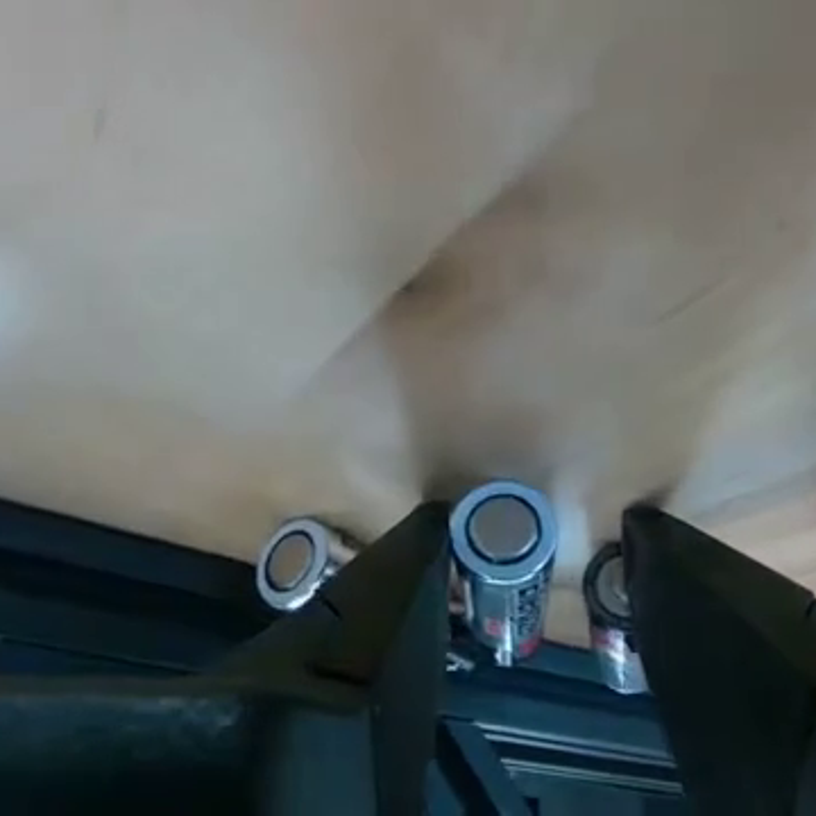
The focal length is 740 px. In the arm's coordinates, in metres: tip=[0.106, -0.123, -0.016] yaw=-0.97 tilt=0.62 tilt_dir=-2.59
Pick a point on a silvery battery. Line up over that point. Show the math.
Silvery battery: pixel (504, 556)
Spot straight below the gripper: (539, 533)
Gap right in the image ≈ -0.005 m
Gap up in the image ≈ 0.008 m, ignoring height (the point only appears below the landing spot because of the viewpoint)
Image right, in the arm's axes = (cos(yaw), sin(yaw)) = (cos(-0.97), sin(-0.97)) = (0.565, -0.825)
Image up, in the arm's axes = (-sin(yaw), cos(yaw)) = (0.825, 0.565)
Move = gap right × image right + gap up × image up = -0.005 × (0.565, -0.825) + 0.008 × (0.825, 0.565) = (0.004, 0.009) m
New position = tip + move = (0.106, -0.123) + (0.004, 0.009) = (0.110, -0.114) m
Distance to move = √(0.004² + 0.009²) = 0.010 m
Lined up to begin with (within 0.02 m)? 0.010 < 0.02, so yes
